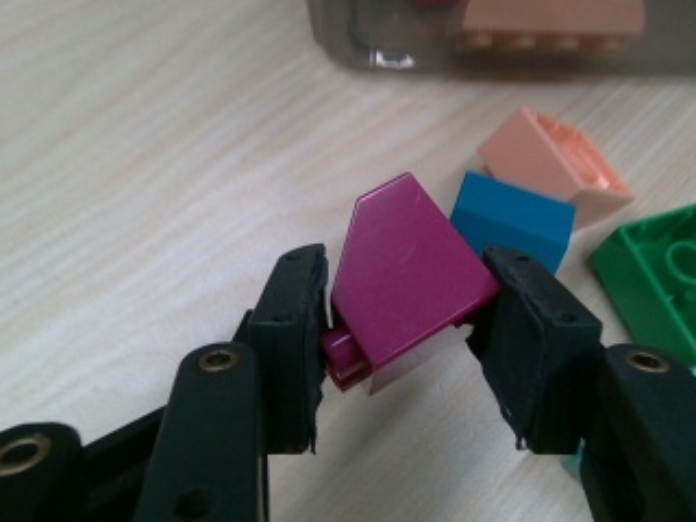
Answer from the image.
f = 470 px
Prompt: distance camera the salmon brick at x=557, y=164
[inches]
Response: Roughly 5.1 in from the viewpoint.

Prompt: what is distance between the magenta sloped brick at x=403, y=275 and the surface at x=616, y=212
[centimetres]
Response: Roughly 9.9 cm.

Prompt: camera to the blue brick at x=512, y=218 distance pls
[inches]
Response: The depth is 4.9 in.

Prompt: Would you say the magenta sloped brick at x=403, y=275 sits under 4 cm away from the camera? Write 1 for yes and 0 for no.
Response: 0

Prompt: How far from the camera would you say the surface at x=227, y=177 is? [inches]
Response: Its depth is about 6.6 in.

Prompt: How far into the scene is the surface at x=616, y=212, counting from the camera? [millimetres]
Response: Around 153 mm.

